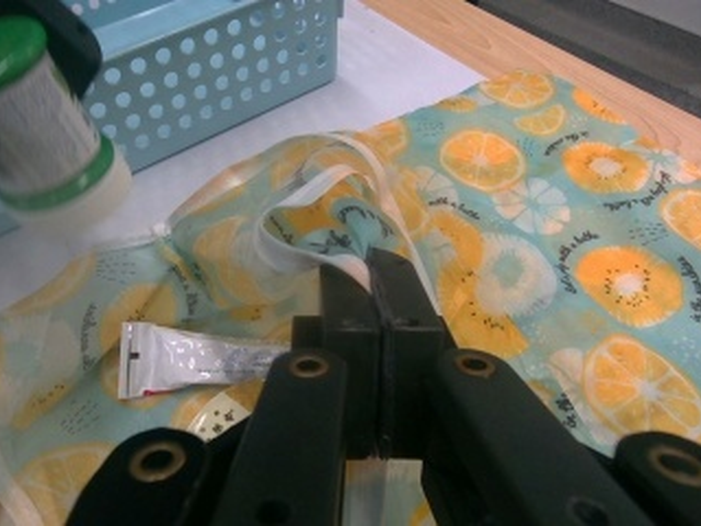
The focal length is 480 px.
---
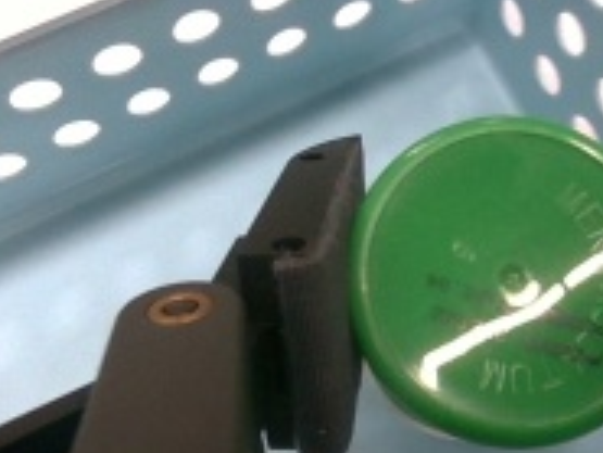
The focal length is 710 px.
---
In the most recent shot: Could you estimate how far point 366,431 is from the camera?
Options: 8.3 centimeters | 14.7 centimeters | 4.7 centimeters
14.7 centimeters
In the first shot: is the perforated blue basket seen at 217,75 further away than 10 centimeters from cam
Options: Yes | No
Yes
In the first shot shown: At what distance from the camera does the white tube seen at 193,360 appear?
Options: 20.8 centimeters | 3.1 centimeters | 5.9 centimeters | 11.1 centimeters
20.8 centimeters
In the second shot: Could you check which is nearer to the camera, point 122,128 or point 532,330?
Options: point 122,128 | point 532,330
point 532,330
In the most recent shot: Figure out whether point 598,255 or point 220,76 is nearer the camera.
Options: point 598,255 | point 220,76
point 598,255
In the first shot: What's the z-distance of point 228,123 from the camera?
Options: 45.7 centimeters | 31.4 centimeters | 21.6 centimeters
31.4 centimeters
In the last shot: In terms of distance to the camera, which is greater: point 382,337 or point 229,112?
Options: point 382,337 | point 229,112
point 229,112
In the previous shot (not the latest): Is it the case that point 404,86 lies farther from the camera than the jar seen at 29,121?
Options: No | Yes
Yes
